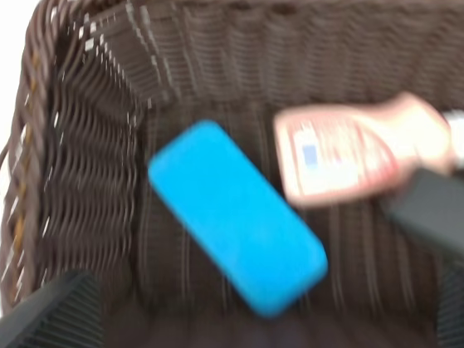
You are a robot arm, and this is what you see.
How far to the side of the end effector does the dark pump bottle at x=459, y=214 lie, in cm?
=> 8.9 cm to the right.
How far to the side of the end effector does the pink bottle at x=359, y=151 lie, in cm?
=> 5.3 cm to the right.
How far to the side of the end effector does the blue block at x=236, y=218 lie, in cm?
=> 1.4 cm to the left.
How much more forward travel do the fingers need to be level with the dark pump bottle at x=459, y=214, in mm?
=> Around 99 mm forward.
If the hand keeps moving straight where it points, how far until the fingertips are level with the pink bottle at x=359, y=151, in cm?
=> I'd say 14.9 cm.
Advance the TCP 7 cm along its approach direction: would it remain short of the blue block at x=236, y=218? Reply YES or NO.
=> YES
